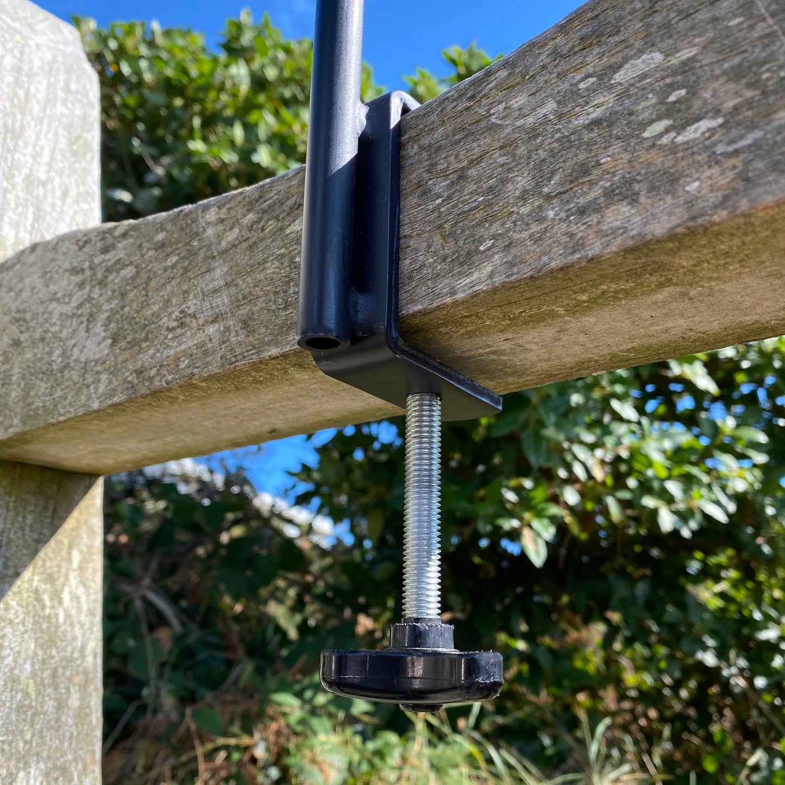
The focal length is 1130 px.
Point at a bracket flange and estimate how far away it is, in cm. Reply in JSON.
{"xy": [378, 288], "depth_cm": 30.0}
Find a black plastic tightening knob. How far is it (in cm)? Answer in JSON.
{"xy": [414, 669], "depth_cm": 29.0}
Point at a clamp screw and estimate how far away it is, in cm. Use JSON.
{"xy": [421, 626], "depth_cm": 30.2}
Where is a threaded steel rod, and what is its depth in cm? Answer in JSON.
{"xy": [422, 509], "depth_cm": 31.3}
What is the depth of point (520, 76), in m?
0.30
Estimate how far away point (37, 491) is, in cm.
43.6
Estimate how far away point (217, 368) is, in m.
0.34
